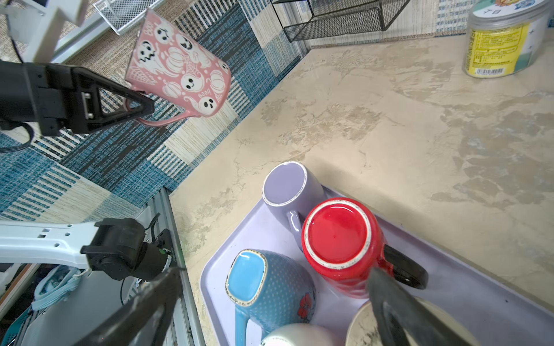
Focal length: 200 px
Query: aim check on the lavender mug at <293, 192>, tolerance 40 mm
Result: no
Query: aim check on the white mug at <297, 334>, tolerance 47 mm
Result: no
Query: aim check on the red mug at <345, 246>, tolerance 40 mm
Result: no
Query: i need the depth for the pink mug at <174, 69>
A rough figure will do.
Result: approximately 239 mm
Query: Tell me how far into the scene the blue mug at <270, 289> sits, measured from the camera. A rough figure will do.
Result: approximately 196 mm
Query: Horizontal and vertical move so the jaws point at the lavender tray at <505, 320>? A rough figure will do.
Result: right 205 mm and down 100 mm
Query: To point the jaws dead-on at the pink mug at <174, 69>, how much should they move horizontally and vertically in the gripper's own frame? A rough figure will do.
Result: left 119 mm and up 84 mm
